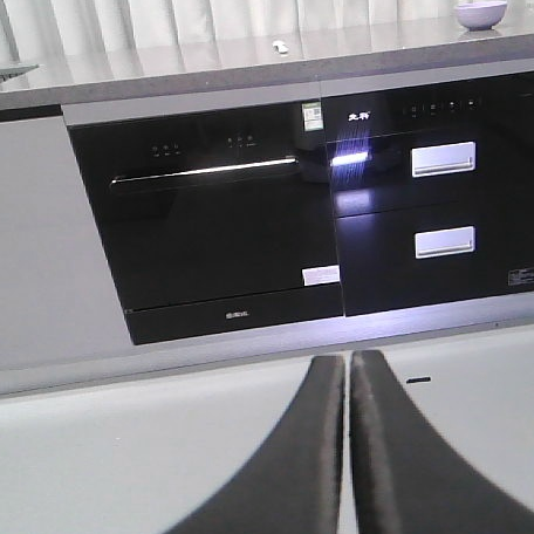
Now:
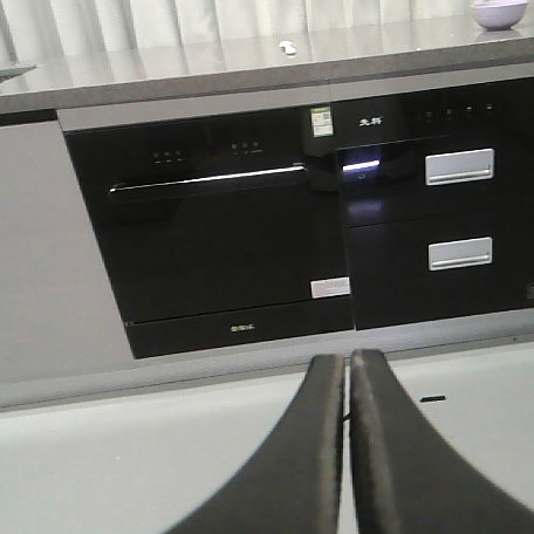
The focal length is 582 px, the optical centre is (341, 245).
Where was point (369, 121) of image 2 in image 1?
[357, 115]
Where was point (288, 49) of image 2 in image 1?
[281, 48]
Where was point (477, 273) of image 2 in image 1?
[460, 261]
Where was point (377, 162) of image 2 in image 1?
[365, 154]
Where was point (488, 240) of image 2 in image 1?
[471, 229]
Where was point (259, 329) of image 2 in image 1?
[253, 316]
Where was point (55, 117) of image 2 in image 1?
[60, 112]
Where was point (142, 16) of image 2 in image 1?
[139, 17]
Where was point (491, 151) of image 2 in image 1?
[472, 144]
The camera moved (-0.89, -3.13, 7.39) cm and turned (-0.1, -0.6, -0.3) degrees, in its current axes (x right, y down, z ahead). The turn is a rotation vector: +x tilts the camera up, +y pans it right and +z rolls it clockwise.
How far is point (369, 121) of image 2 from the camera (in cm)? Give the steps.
In image 1: (357, 115)
Lens distortion: small
Corrected for the turn = (357, 115) rotated by (0.1, 0.6, 0.3) degrees = (364, 114)
Disparity in y = 114 - 121 = -7 px, too small to triangulate
Estimated depth: about 131.9 cm
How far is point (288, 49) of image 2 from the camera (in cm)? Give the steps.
In image 1: (281, 48)
Lens distortion: small
Corrected for the turn = (281, 48) rotated by (0.1, 0.6, 0.3) degrees = (288, 47)
Disparity in y = 47 - 49 = -2 px, too small to triangulate
Estimated depth: about 141.4 cm
